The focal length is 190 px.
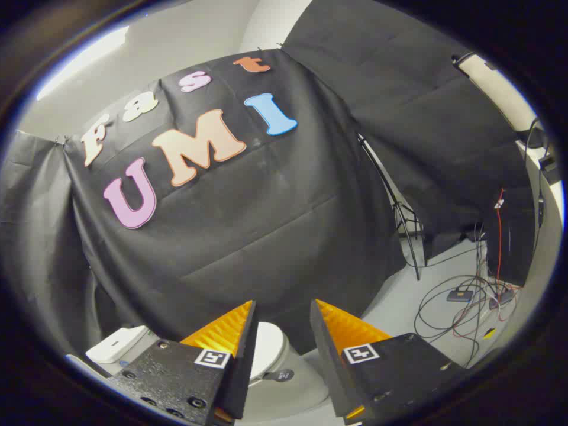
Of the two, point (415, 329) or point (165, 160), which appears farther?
point (165, 160)

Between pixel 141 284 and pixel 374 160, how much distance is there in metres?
1.343

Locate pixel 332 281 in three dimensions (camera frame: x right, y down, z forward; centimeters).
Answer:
(20.4, 33.0, 73.2)

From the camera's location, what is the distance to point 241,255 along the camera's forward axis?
2.224 feet

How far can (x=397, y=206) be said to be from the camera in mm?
946

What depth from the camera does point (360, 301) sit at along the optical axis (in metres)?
0.762

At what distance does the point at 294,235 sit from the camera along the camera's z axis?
715mm

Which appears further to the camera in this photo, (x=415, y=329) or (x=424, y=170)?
(x=424, y=170)

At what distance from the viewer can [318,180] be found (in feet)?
2.459

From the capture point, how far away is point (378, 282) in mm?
834

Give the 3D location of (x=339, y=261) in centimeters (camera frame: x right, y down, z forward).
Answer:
(23.3, 22.9, 74.8)

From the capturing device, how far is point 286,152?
2.519ft

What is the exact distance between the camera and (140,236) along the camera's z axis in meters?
0.639

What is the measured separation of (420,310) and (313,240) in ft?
1.867

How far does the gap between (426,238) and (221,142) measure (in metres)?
1.230

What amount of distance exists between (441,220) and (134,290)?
1.586 m

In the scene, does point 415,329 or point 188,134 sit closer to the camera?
point 415,329
